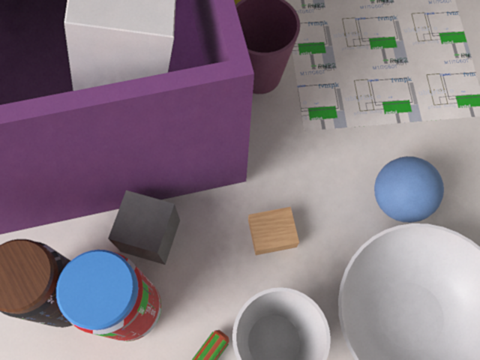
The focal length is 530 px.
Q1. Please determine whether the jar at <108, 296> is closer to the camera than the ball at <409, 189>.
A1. Yes.

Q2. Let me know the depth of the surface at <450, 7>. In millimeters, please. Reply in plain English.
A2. It's 645 mm away.

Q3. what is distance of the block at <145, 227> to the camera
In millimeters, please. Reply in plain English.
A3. Maybe 487 mm.

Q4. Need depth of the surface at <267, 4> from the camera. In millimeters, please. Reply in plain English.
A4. About 540 mm from the camera.

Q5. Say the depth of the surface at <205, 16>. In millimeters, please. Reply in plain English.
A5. About 471 mm.

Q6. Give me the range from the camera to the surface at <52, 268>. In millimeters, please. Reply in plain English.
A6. Around 404 mm.

